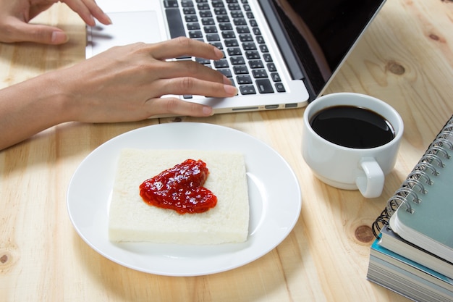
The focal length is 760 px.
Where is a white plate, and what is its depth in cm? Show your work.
Pixel: (187, 259)
Opposite edges: (67, 200), (299, 198)
Size in pixels = √((299 − 67)² + (200 − 198)²) = 232 px
Real size ≈ 20.2 cm
Distance from the camera = focal length × real size / size in pixels = 760 × 20.2 / 232 = 66.2 cm
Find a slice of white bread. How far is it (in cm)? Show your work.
Pixel: (169, 220)
Opposite edges: (111, 200), (247, 200)
Size in pixels = 247 − 111 = 136 px
Real size ≈ 11.5 cm
Distance from the camera = focal length × real size / size in pixels = 760 × 11.5 / 136 = 64.3 cm
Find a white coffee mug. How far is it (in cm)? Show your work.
Pixel: (347, 157)
Opposite edges: (316, 99), (381, 192)
Size in pixels = √((381 − 316)² + (192 − 99)²) = 113 px
Real size ≈ 9.8 cm
Distance from the camera = focal length × real size / size in pixels = 760 × 9.8 / 113 = 65.9 cm
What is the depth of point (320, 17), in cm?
79.1
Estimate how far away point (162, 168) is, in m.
0.682
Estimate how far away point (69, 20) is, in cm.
91.5
